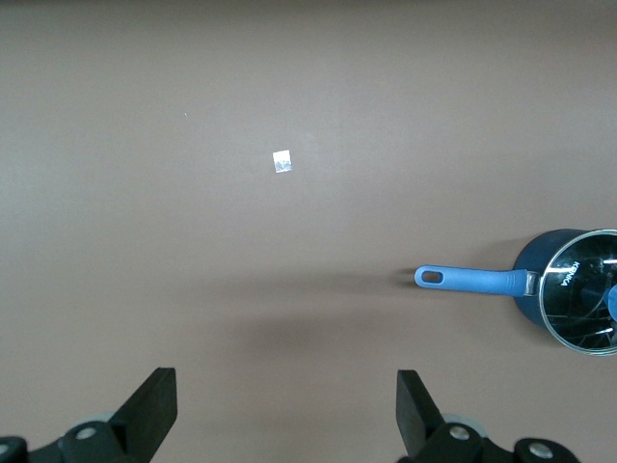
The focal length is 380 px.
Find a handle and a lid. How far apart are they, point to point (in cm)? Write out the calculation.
Handle: pixel (434, 277), depth ≈ 49.5 cm
Lid: pixel (581, 274), depth ≈ 49.3 cm
Gap across the image ≈ 19.7 cm
Depth gap = 49.5 - 49.3 = 0.2 cm
Total distance = √(gap across the image² + depth gap²) = √(19.7² + 0.2²) = 19.7 cm
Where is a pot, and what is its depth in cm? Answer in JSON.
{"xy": [562, 280], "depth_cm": 49.3}
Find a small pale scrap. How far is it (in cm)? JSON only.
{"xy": [281, 158], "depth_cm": 55.7}
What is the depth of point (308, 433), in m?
0.600
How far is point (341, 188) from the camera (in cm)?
56.1
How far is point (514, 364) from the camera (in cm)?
58.8
